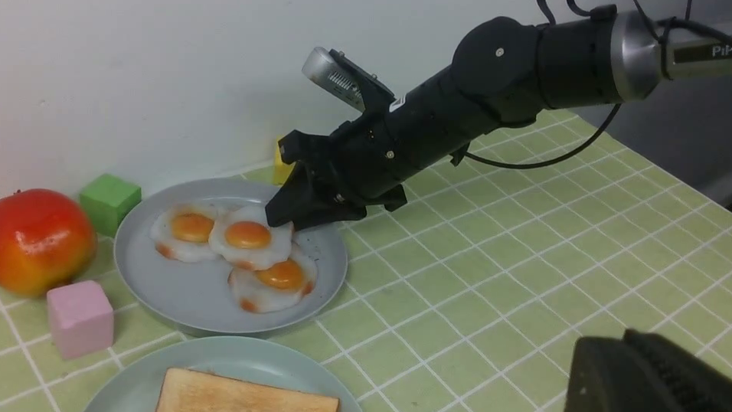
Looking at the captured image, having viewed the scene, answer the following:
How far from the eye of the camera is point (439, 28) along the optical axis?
0.762m

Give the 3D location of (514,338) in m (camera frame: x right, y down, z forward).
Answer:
(0.123, 0.110, 0.572)

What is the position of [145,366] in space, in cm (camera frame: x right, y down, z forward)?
(-14.7, 10.7, 45.8)

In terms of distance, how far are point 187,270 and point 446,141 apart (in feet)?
0.756

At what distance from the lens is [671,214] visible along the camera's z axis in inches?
30.51

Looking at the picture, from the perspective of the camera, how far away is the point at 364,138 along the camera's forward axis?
1.721ft

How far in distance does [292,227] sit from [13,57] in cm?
25.3

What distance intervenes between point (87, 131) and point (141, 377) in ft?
0.690

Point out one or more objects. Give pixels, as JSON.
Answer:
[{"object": "yellow block", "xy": [279, 163]}]

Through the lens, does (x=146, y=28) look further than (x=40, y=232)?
Yes

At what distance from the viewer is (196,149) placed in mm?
632

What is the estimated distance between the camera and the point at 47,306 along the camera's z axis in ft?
1.646

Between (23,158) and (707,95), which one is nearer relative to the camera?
(23,158)

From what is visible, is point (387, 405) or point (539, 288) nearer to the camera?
point (387, 405)

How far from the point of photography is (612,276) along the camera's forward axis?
666mm

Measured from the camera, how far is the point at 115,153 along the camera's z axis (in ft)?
1.897

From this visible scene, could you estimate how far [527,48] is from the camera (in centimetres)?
45.2

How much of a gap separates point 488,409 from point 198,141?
0.342m
